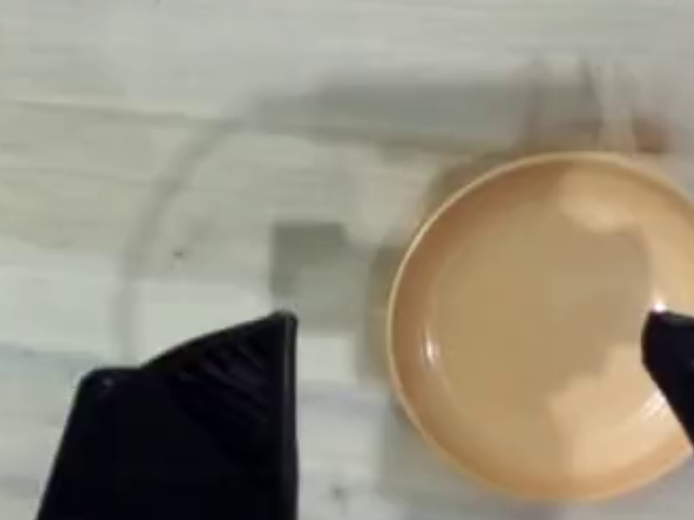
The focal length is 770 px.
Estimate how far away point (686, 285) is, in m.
0.404
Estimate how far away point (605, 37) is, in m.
0.399
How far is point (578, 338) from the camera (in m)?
0.413
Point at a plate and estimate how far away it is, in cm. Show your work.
Pixel: (565, 319)
Endpoints: (486, 483), (640, 159)
Span in the image = √((640 − 486)² + (483 − 159)²) = 359 px
Real span ≈ 18.7 cm
Depth = focal length × real span ÷ span in the image = 770 × 18.7 ÷ 359 = 40.1 cm
